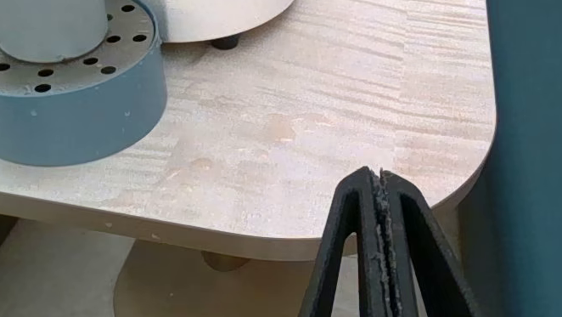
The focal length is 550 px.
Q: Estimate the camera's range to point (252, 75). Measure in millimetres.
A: 382 mm.
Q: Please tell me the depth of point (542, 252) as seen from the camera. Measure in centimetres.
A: 61.4 cm.
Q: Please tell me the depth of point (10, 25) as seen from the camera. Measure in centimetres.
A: 30.7 cm.
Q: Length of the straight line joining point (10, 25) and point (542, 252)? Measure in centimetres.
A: 57.3 cm.
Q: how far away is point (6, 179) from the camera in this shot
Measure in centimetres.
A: 30.6 cm.
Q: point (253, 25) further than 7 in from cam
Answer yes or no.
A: Yes.
